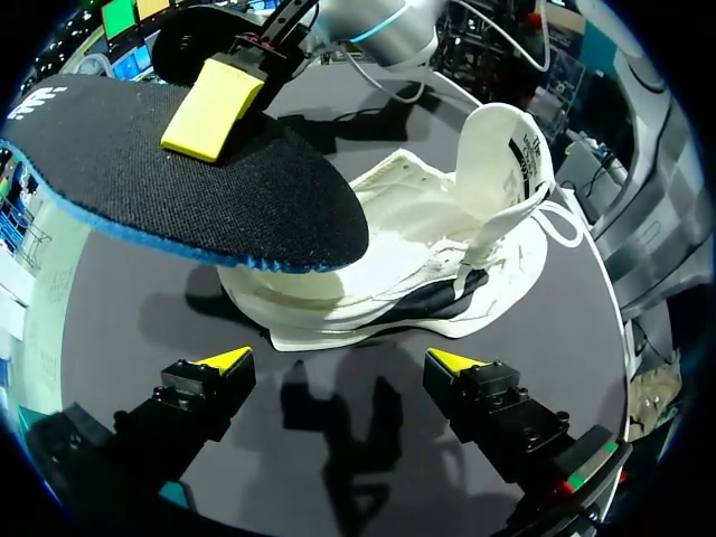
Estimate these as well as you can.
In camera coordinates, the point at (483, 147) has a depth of 97 millimetres.
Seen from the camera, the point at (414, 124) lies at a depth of 364 millimetres.
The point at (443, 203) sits 155 millimetres from the camera.
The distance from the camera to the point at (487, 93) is 1770 millimetres.
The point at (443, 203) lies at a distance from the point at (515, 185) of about 63 millimetres.
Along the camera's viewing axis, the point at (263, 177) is 75 millimetres out.
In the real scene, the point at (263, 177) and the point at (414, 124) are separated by 397 millimetres, point to point.
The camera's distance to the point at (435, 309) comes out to 149 millimetres.
